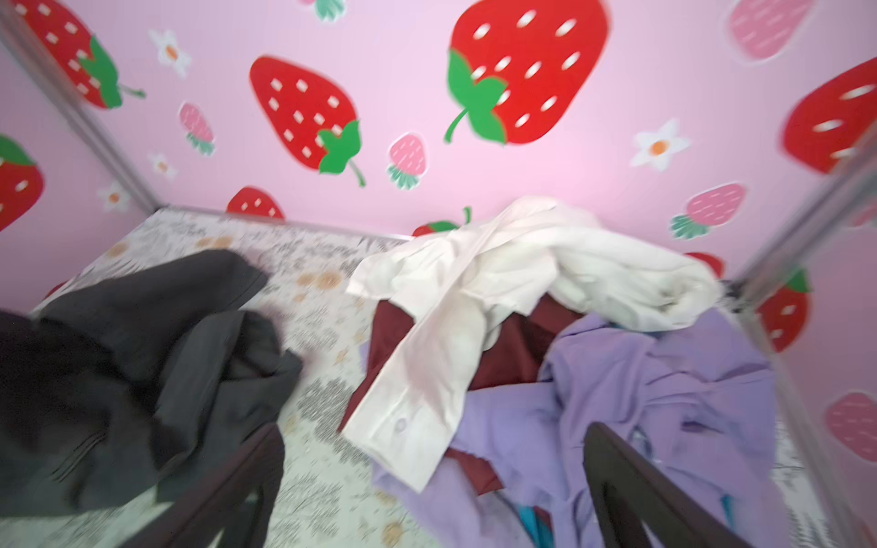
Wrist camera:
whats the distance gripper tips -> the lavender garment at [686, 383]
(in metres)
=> 0.305 m.
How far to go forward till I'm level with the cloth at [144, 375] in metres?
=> 0.211 m.
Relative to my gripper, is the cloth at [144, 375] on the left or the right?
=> Left.
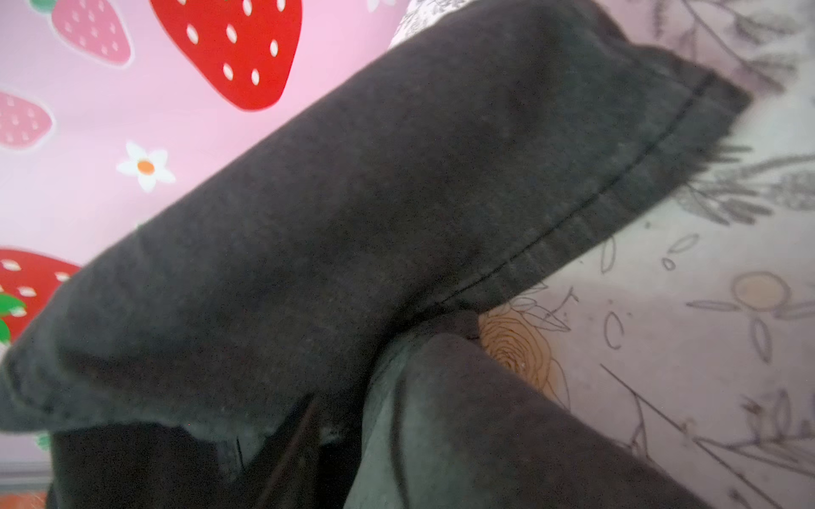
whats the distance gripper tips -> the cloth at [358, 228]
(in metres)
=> 0.062 m.
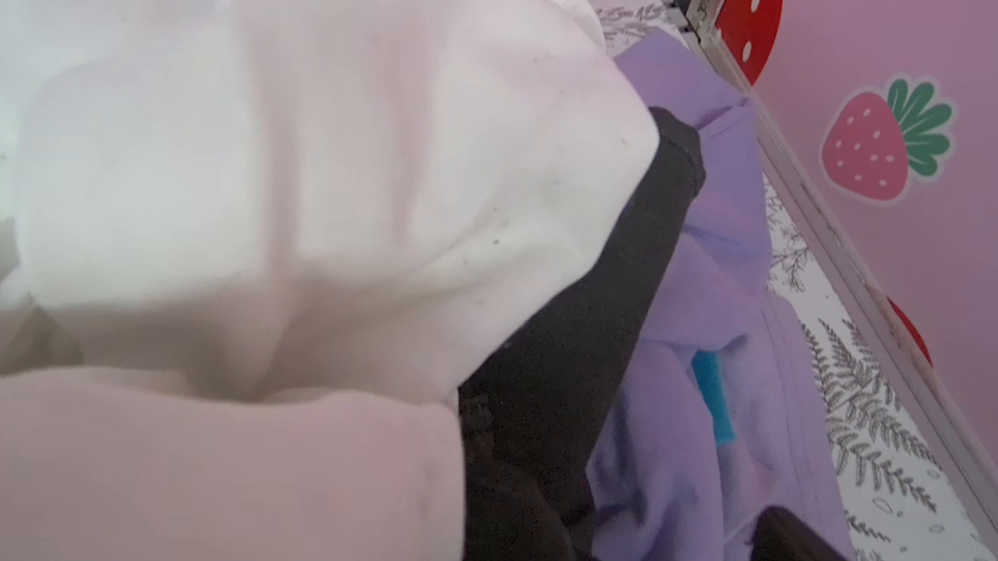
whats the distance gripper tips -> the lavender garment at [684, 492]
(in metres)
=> 0.126 m.
